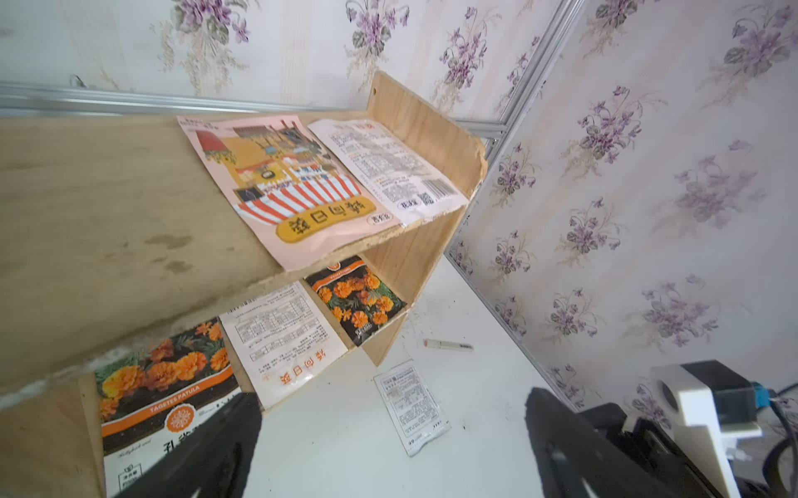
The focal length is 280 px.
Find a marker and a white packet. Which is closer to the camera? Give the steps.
Marker: pixel (442, 345), depth ~ 69.1 cm
White packet: pixel (417, 416), depth ~ 56.1 cm
Compare the depths: 56.1 < 69.1
Answer: white packet
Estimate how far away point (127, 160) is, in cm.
20.1
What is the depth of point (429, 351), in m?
0.67
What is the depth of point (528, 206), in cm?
77.6
